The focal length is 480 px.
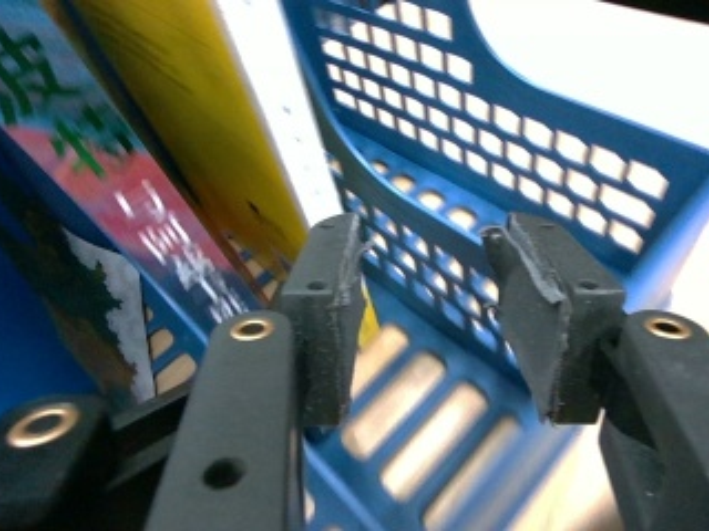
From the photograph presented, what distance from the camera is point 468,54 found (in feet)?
0.70

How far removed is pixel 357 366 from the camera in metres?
0.23

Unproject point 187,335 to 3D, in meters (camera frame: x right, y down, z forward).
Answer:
(-0.087, 0.037, 0.263)

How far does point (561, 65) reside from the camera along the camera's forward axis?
13.77 inches

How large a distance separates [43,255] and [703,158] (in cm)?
27.5

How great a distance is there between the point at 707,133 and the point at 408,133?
0.19 meters

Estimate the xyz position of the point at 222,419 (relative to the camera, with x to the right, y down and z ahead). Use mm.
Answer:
(-15, 18, 58)

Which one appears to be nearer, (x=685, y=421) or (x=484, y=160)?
(x=685, y=421)

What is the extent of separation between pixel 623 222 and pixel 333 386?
179 millimetres

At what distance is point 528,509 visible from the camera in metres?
0.18

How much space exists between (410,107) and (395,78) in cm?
2.0

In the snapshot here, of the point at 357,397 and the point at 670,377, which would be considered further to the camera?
the point at 357,397

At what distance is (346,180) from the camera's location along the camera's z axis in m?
0.20

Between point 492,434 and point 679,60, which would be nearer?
point 492,434

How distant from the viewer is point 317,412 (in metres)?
0.09

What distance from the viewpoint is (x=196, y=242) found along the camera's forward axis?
11.2 centimetres

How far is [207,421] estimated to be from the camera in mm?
58
